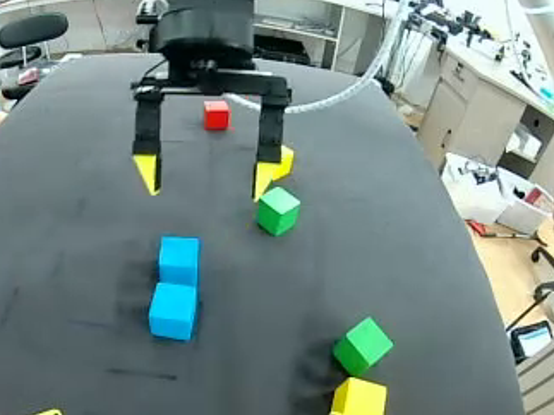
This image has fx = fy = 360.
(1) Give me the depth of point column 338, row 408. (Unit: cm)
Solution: ~22.0 cm
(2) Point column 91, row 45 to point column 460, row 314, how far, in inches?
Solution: ~127.0 in
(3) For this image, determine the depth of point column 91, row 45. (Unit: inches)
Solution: ~102.6 in
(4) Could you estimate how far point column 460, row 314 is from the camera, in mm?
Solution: ~332 mm
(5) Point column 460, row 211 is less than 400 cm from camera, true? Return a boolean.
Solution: True
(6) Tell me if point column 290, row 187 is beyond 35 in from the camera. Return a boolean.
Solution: False
